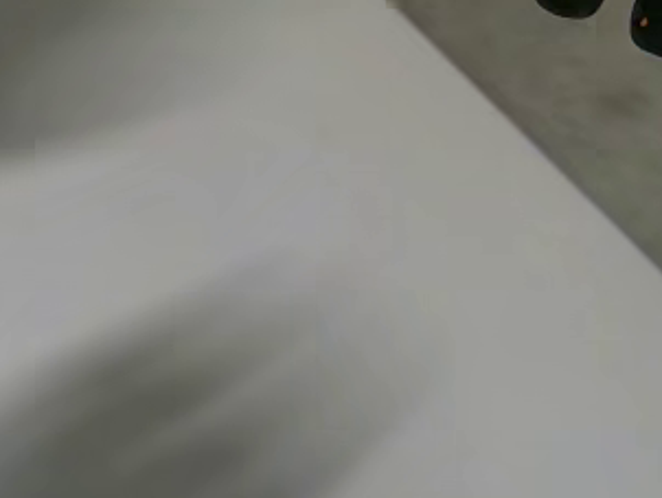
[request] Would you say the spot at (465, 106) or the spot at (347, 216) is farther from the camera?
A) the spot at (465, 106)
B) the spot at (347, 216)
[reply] A
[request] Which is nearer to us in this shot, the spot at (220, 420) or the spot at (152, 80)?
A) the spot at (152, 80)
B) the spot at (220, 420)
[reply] B
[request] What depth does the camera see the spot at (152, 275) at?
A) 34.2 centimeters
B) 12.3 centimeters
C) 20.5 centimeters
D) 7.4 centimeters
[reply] A
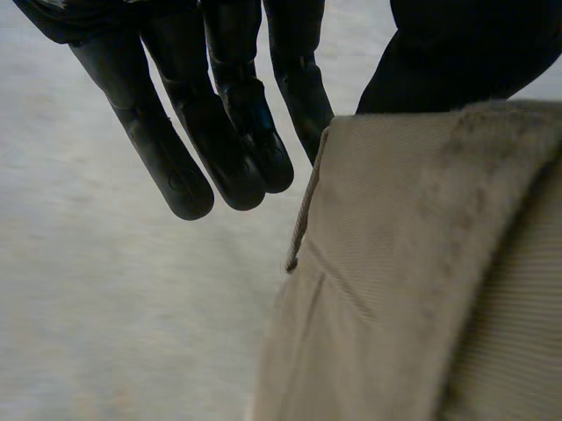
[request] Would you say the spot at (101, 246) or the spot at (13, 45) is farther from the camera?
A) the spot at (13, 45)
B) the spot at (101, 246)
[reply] A
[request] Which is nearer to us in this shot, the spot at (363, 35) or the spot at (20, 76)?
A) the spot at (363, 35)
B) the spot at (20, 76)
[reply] B
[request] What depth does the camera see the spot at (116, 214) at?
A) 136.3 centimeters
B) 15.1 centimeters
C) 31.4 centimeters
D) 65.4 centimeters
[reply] D
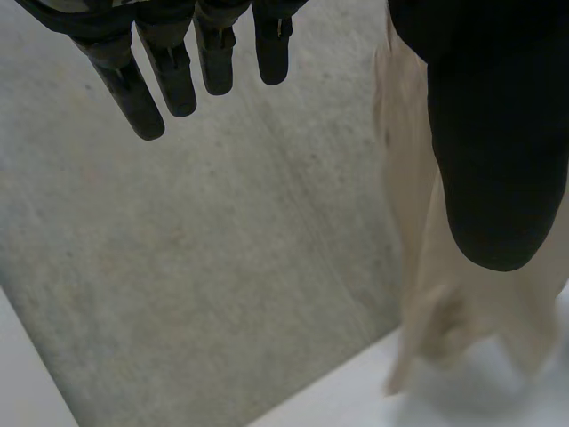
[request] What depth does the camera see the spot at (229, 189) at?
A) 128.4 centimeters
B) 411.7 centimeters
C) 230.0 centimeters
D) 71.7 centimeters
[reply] D
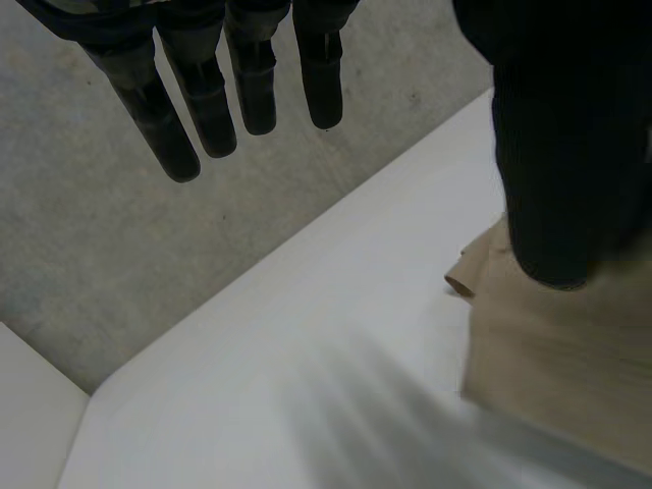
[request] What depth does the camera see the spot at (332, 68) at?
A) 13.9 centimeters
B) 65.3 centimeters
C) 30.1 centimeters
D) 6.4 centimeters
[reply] A
